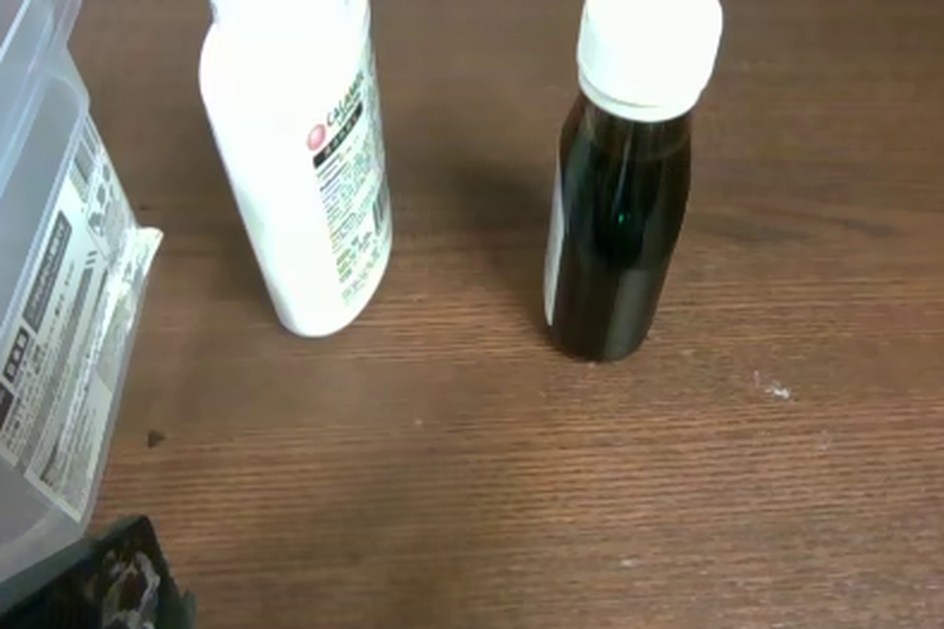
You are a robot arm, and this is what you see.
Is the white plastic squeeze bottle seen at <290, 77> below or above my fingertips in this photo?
In the photo, the white plastic squeeze bottle seen at <290, 77> is above the fingertips.
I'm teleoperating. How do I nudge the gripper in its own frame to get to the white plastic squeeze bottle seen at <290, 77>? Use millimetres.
You'd move 54 millimetres left, 40 millimetres up and 99 millimetres forward.
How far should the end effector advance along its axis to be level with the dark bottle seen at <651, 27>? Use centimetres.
9.8 centimetres along the approach axis.
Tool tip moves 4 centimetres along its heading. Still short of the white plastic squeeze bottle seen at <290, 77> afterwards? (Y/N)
Y.
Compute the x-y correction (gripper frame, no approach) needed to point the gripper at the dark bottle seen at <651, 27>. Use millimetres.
To line the gripper up with the dark bottle seen at <651, 27> in its own frame, it should move 24 millimetres right and 51 millimetres up.
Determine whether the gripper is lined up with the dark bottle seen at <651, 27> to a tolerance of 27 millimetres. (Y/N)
N.
